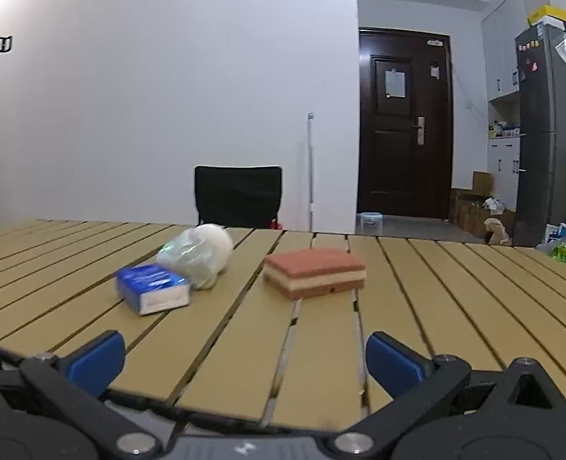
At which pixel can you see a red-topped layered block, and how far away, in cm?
[314, 272], 38.2 cm

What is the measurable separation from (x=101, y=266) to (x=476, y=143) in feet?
14.02

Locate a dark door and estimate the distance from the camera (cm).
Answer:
(403, 121), 389.1 cm

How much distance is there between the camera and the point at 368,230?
1959 millimetres

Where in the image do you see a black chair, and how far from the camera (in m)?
(239, 196), 1.451 m

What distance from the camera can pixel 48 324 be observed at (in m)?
0.28

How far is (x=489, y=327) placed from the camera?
315mm

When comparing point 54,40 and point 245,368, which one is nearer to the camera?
point 245,368

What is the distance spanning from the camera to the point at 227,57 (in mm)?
1819

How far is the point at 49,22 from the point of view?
75.04 inches

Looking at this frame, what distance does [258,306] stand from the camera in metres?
0.36

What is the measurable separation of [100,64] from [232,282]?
83.47 inches

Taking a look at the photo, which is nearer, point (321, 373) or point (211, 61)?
point (321, 373)

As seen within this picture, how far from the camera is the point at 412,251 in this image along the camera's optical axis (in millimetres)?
600

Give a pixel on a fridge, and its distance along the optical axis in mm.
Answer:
[555, 126], 2020 mm

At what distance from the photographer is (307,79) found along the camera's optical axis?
1785mm

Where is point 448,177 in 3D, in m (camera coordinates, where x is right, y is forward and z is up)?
(1.896, 3.911, 0.604)

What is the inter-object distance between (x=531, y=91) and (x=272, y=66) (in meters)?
2.05

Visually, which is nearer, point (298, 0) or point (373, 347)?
point (373, 347)

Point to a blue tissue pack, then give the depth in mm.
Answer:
(154, 287), 327 mm

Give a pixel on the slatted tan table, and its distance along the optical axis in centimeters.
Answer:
[446,301], 38.1 centimeters

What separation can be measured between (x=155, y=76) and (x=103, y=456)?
216.2 cm

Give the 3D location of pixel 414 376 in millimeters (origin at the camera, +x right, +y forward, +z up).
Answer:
(38, 95, -41)
